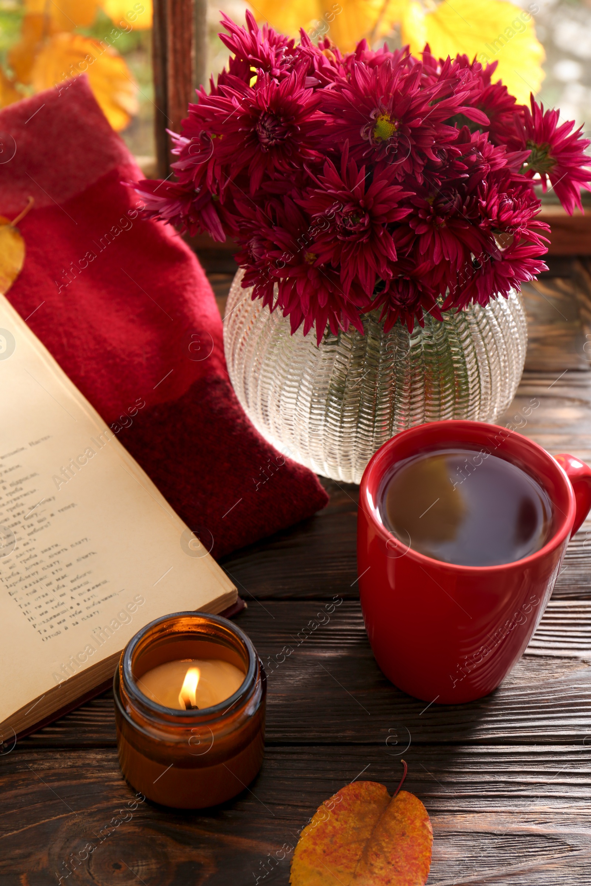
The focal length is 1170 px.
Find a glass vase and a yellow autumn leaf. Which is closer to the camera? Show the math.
Glass vase: at (368, 377), depth ≈ 57.6 cm
Yellow autumn leaf: at (96, 68), depth ≈ 84.0 cm
Depths: 57.6 < 84.0
Closer: glass vase
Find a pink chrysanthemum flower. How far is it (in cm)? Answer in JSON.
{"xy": [356, 222], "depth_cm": 49.9}
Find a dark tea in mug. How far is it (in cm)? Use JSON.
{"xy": [466, 508], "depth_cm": 53.0}
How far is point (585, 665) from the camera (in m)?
0.579
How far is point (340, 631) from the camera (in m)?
0.591
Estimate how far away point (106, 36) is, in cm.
82.8
